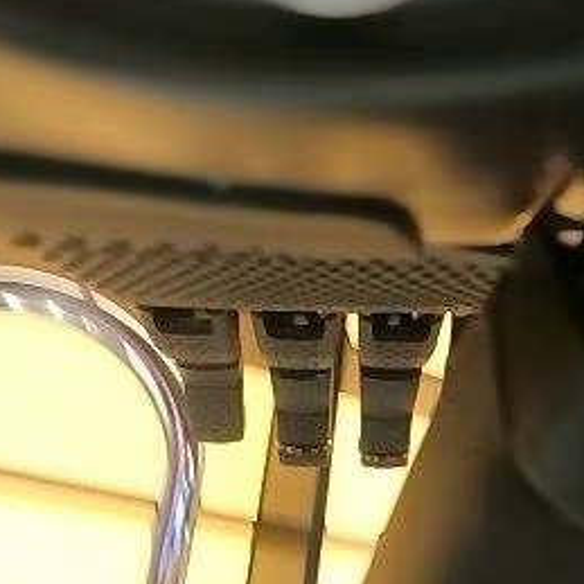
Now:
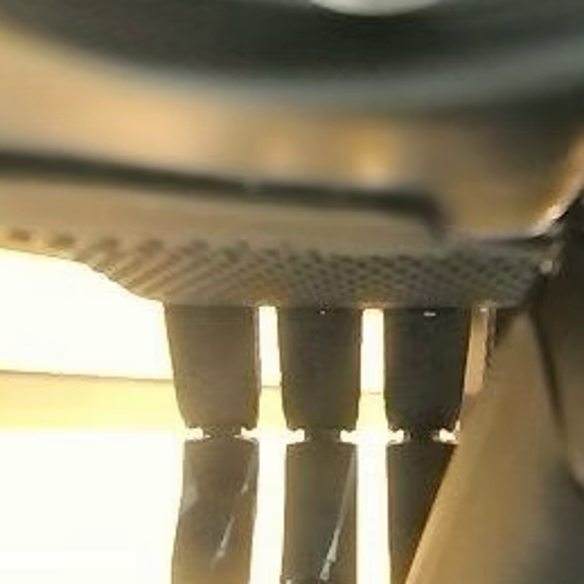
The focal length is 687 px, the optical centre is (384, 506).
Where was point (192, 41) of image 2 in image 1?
on the gripper
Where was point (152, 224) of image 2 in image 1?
on the gripper
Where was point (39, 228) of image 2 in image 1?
on the gripper
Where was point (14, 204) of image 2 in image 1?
on the gripper
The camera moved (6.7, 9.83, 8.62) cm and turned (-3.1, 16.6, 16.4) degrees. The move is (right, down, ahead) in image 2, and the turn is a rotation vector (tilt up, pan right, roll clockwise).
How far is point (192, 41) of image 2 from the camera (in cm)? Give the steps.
Match in image 1: it moves with the camera, so can't triangulate
Depth by eye ≈ 4.3 cm
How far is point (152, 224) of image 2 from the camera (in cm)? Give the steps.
Match in image 1: it moves with the camera, so can't triangulate
Depth by eye ≈ 5.8 cm
